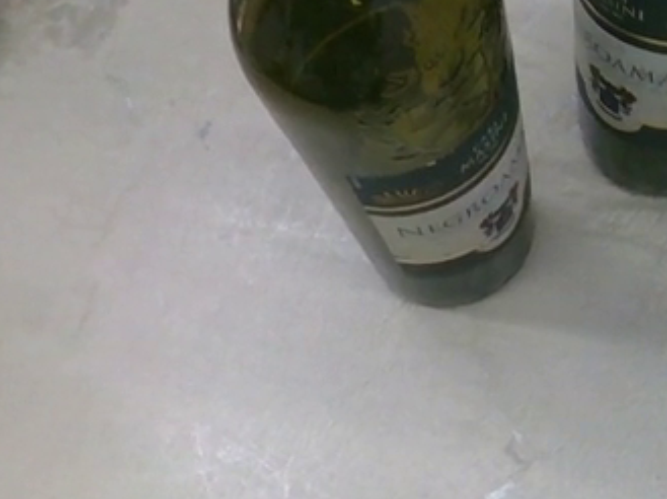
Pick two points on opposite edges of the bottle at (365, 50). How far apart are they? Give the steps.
Real size ~ 7.2 cm
Opposite edges: (242, 67), (507, 31)
Size in the image = sqrt((507 - 242)**2 + (67 - 31)**2) = 267 px
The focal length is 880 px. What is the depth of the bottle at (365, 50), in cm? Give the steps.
Depth = focal length * real size / size in the image = 880 * 7.2 / 267 = 23.7 cm
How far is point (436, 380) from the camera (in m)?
0.386
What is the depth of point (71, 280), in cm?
47.3
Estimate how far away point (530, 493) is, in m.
0.359
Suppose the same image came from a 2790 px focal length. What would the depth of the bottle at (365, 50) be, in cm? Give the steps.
Depth = focal length * real size / size in the image = 2790 * 7.2 / 267 = 75.2 cm
